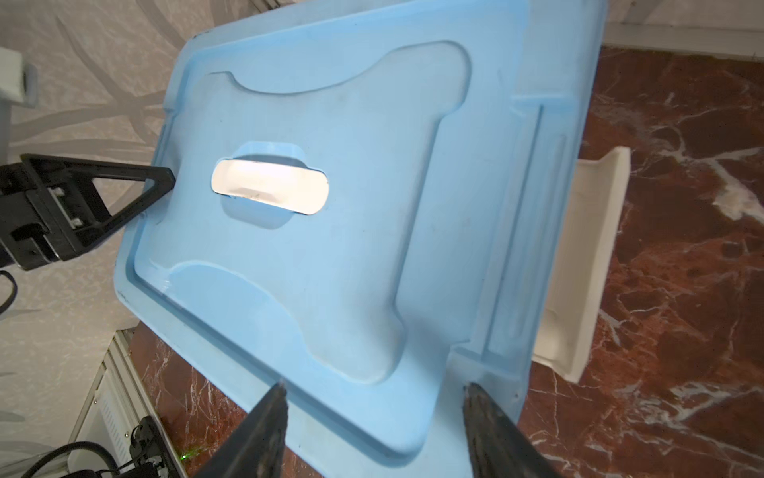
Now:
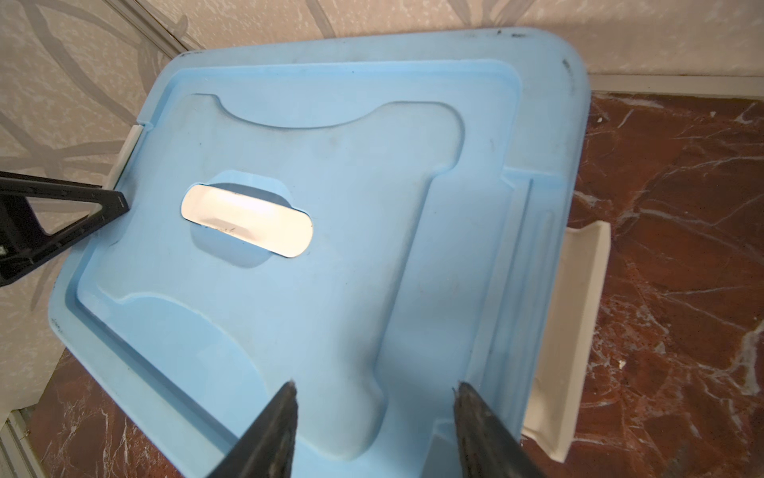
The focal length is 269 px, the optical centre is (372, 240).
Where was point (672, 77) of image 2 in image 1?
out of view
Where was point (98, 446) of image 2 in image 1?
[186, 381]
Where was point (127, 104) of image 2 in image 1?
hidden
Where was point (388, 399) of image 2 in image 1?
moved
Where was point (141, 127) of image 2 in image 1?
moved
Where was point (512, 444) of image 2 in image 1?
on the gripper
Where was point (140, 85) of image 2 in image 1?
[212, 25]
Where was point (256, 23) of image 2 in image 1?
out of view
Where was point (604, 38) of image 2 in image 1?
out of view
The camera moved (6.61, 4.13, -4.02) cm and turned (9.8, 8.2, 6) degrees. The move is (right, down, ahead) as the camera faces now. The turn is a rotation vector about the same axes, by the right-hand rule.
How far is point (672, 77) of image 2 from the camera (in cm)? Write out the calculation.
In image 1: out of view, so can't triangulate
Depth by eye ≈ 26.2 cm
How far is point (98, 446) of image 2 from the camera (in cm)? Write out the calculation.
In image 1: (186, 381)
Lens distortion: small, but non-square pixels can throw off triangulation
Depth by eye ≈ 41.4 cm
